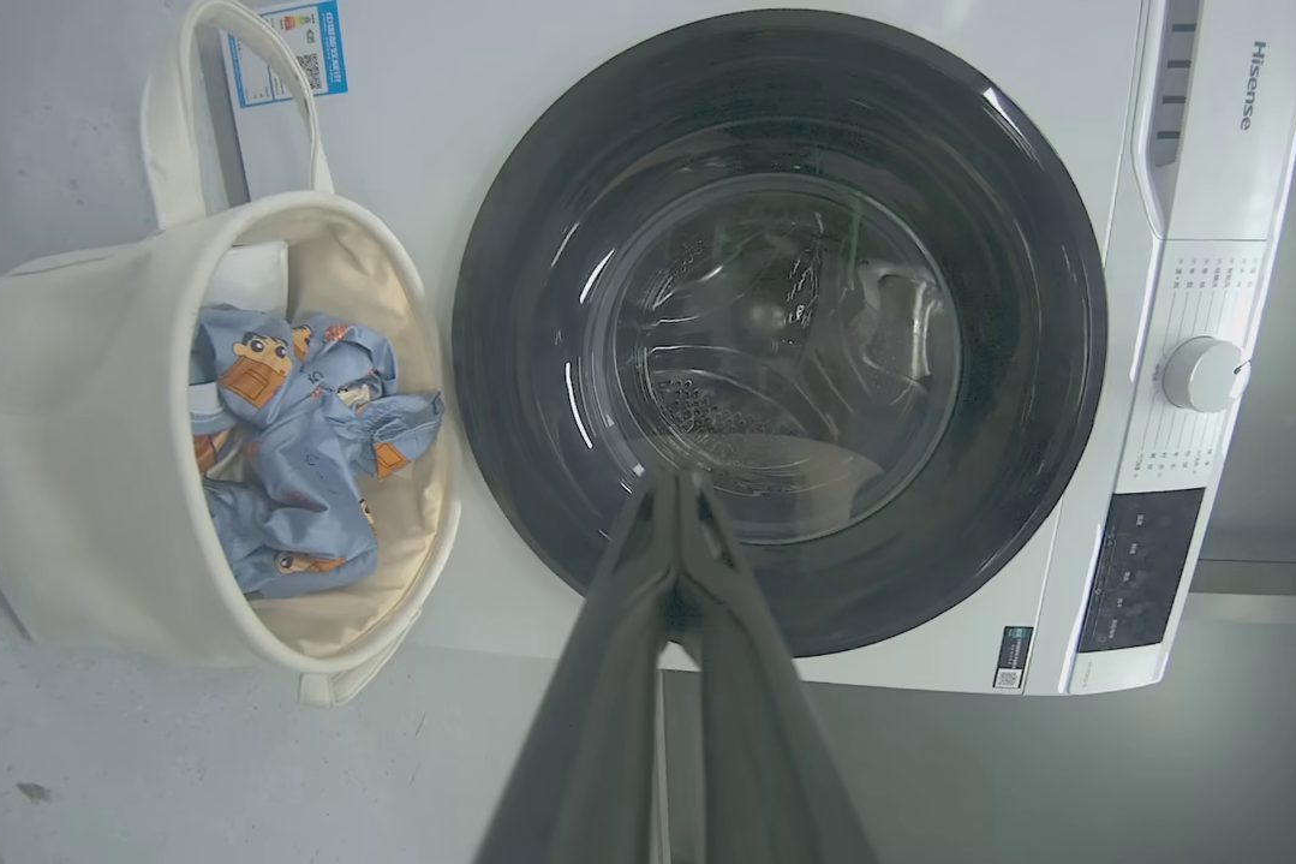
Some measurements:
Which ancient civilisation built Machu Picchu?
The Inca

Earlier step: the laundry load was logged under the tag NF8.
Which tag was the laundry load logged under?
The load was logged under the tag NF8.

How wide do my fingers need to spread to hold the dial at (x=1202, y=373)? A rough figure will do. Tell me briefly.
Maybe 47 mm.

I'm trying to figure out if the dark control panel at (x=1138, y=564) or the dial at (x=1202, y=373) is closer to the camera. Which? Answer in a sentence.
The dial is closest.

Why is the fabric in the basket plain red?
It isn't; it's blue with cartoon prints.

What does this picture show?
A gripper points at the closed round door of a white Hisense washing machine, with a cream basket of blue patterned fabric beside it.

